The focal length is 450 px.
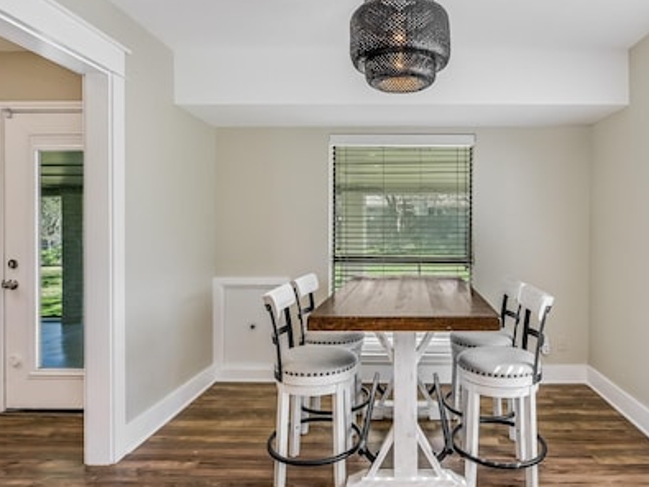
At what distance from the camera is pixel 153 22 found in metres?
2.96

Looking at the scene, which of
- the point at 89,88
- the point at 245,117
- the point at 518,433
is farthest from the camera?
the point at 245,117

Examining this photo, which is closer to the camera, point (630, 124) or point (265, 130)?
point (630, 124)

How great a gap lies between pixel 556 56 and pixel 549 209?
1252 millimetres

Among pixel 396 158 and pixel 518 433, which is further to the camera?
pixel 396 158

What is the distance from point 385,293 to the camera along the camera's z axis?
272 cm

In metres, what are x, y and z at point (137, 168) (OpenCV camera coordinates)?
(-1.09, -0.45, 2.95)

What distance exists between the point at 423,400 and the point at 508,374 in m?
1.34

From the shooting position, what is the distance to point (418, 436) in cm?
222

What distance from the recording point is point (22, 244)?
11.7 feet

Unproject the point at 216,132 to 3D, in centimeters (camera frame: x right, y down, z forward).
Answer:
(-89, -96, 408)

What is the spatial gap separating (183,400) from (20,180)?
1.91 metres

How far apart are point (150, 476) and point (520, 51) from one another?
344 centimetres

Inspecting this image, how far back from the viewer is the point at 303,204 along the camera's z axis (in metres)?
3.99

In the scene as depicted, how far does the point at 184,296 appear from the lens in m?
3.60

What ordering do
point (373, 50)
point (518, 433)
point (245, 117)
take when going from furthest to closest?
point (245, 117)
point (518, 433)
point (373, 50)

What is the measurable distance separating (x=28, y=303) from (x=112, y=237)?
129 centimetres

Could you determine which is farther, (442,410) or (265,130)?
(265,130)

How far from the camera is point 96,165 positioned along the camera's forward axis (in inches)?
107

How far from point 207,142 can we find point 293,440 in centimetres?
247

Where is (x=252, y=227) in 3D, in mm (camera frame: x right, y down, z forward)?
(-588, -138, 4074)

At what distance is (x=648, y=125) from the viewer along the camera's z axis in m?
2.57

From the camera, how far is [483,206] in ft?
12.1
